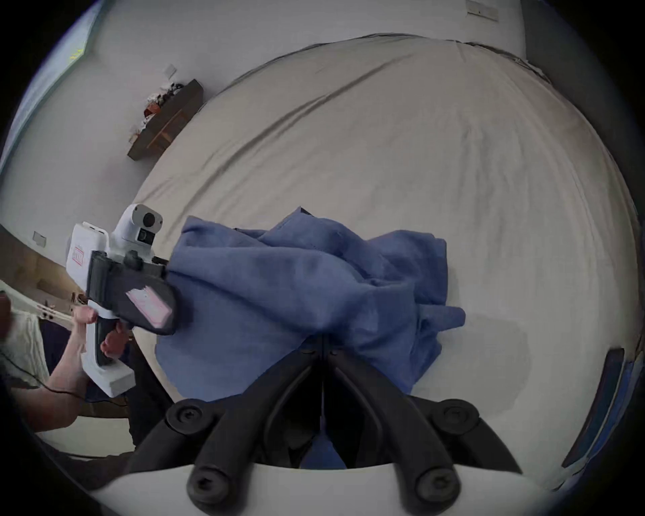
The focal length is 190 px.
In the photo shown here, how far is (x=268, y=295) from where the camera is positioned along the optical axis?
109 millimetres

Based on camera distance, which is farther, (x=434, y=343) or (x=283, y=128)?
(x=283, y=128)

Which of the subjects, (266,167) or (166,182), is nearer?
(266,167)

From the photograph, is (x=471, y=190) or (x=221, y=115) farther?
(x=221, y=115)

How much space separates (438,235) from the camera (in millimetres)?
135

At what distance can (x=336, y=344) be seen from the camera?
97 millimetres

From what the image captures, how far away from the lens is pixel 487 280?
11.0cm

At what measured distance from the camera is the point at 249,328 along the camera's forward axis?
0.371 feet

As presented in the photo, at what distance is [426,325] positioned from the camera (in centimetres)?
10.1

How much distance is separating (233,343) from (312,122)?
306 millimetres

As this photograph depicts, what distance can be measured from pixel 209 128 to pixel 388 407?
75.4 centimetres

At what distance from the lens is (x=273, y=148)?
25.6 centimetres

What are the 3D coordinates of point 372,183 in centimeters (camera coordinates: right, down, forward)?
(4.9, -7.3, 17.4)

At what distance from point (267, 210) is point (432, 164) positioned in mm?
186

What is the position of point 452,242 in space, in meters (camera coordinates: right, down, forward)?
(0.103, -0.013, 0.130)

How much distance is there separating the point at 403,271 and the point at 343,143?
0.592ft

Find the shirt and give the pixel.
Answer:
(314, 278)

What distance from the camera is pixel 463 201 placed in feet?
0.447
